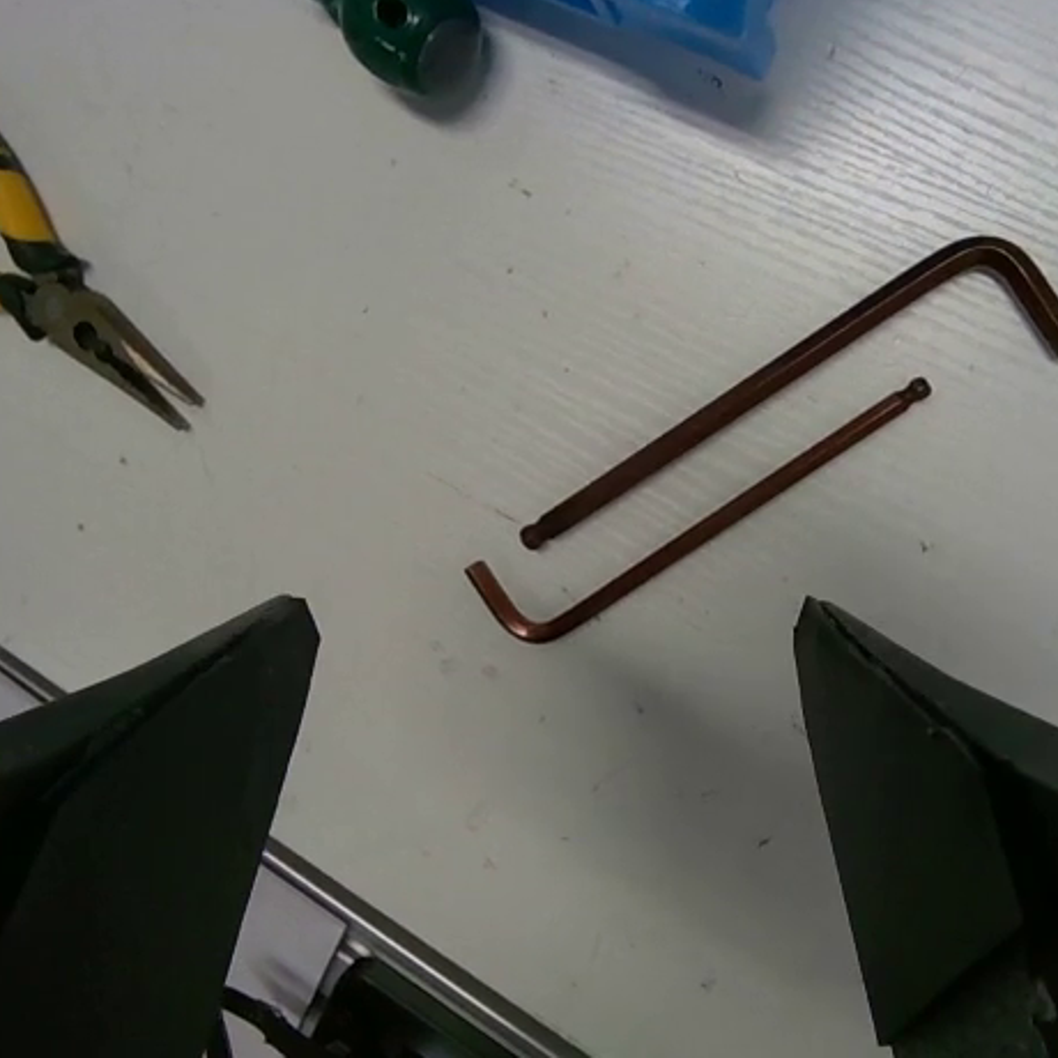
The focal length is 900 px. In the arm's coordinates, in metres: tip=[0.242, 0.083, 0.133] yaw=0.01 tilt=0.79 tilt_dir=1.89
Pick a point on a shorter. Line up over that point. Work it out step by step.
Shorter: pixel (730, 514)
Spot straight below the gripper: (694, 519)
Offset right in the picture ≈ 0.011 m
Offset up in the picture ≈ 0.002 m
Picture right, in the arm's axes = (cos(yaw), sin(yaw)) = (cos(0.01), sin(0.01)) = (1.000, 0.010)
Picture up, in the arm's axes = (-sin(yaw), cos(yaw)) = (-0.010, 1.000)
Move = offset right × picture right + offset up × picture up = 0.011 × (1.000, 0.010) + 0.002 × (-0.010, 1.000) = (0.011, 0.002) m
Target = tip + move = (0.242, 0.083) + (0.011, 0.002) = (0.253, 0.085) m
Distance to move = √(0.011² + 0.002²) = 0.011 m
Lined up already (within 0.02 m)? 0.011 < 0.02, so yes
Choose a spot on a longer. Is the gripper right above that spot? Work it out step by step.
Longer: pixel (799, 369)
Spot straight below the gripper: (694, 519)
Offset right in the picture ≈ 0.028 m
Offset up in the picture ≈ 0.044 m
Picture right, in the arm's axes = (cos(yaw), sin(yaw)) = (cos(0.01), sin(0.01)) = (1.000, 0.010)
Picture up, in the arm's axes = (-sin(yaw), cos(yaw)) = (-0.010, 1.000)
Move = offset right × picture right + offset up × picture up = 0.028 × (1.000, 0.010) + 0.044 × (-0.010, 1.000) = (0.028, 0.044) m
Target = tip + move = (0.242, 0.083) + (0.028, 0.044) = (0.270, 0.127) m
Distance to move = √(0.028² + 0.044²) = 0.052 m
Lined up (within 0.02 m)? 0.052 ≥ 0.02, so no
